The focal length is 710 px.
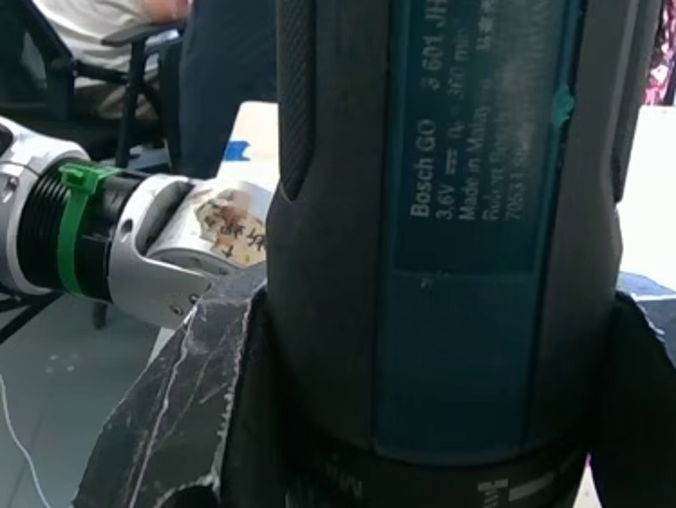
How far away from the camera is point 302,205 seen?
66mm

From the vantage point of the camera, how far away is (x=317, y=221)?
2.58 inches

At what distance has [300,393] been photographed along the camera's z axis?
0.075m

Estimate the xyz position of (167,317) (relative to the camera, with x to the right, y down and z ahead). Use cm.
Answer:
(-6.7, 2.5, 28.8)

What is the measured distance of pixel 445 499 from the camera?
74 mm

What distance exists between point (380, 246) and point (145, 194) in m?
0.230

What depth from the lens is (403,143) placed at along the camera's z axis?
0.194ft

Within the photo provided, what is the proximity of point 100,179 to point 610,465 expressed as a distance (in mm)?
247

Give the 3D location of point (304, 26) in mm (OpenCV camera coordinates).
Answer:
(-3, -20, 60)

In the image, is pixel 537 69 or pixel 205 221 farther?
pixel 205 221

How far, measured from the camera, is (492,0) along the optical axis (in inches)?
2.18

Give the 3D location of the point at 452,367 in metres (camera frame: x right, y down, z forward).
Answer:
(0.011, 0.011, 0.068)

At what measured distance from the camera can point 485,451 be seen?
0.072 m

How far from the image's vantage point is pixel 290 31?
0.062 meters

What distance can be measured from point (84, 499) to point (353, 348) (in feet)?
0.086

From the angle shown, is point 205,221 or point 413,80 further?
point 205,221

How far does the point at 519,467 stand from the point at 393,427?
1.4cm

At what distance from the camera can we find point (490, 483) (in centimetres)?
7.4
